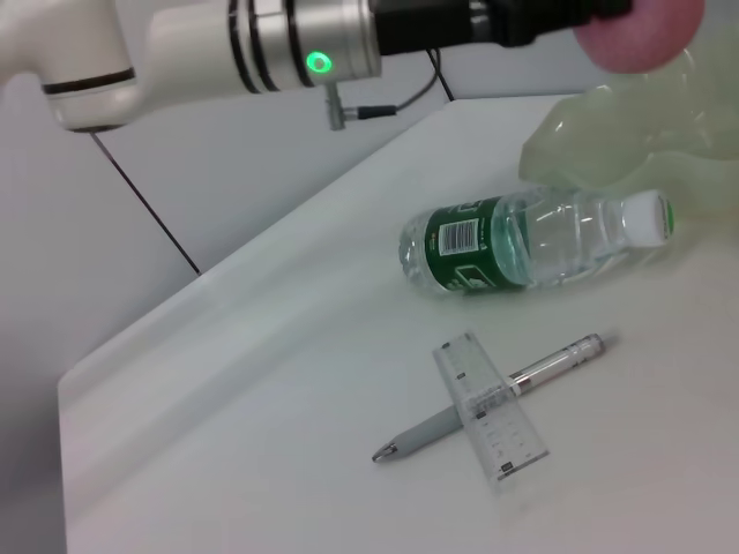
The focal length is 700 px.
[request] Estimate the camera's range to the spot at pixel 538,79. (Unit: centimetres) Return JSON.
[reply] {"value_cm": 76.1}
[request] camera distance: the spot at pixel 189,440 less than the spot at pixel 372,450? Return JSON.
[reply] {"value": false}
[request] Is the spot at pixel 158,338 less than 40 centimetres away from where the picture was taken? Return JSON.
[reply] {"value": false}
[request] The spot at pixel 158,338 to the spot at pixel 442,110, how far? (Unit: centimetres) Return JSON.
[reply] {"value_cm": 46.3}
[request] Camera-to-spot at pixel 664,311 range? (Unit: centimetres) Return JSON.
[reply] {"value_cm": 37.8}
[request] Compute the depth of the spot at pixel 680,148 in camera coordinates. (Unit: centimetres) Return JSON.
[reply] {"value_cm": 50.9}
